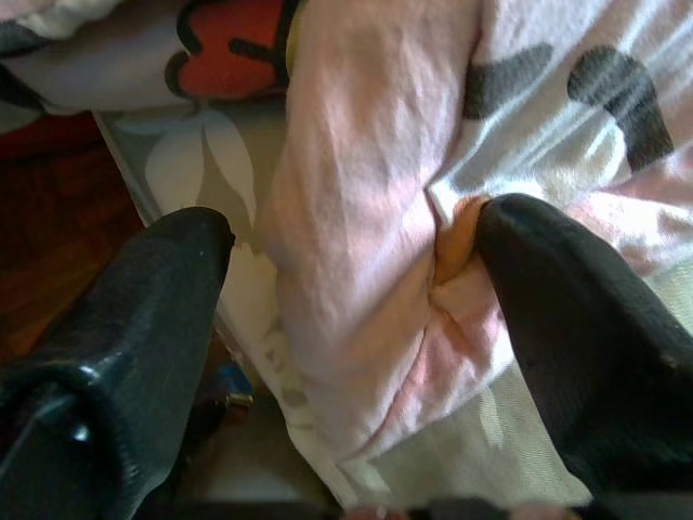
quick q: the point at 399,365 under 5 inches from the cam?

yes

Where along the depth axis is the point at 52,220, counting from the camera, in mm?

~837 millimeters

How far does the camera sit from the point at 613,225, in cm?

~10.8 centimeters

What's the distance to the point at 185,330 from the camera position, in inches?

~2.8 inches

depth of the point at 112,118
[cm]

~15.6 centimeters

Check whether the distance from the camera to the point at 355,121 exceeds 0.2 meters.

no

